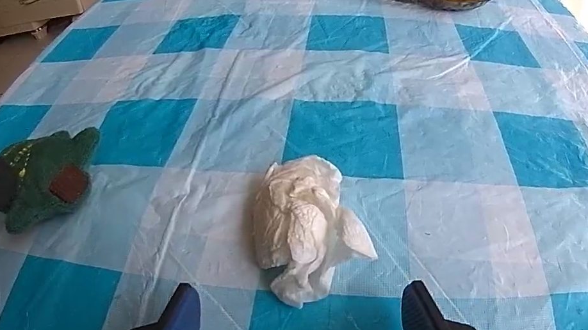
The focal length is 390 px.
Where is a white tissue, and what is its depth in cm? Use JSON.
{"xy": [306, 233], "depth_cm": 13.0}
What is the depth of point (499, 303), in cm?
12.5
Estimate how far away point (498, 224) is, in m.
0.148
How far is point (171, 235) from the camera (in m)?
0.152
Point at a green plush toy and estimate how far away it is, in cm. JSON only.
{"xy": [50, 166], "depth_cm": 15.0}
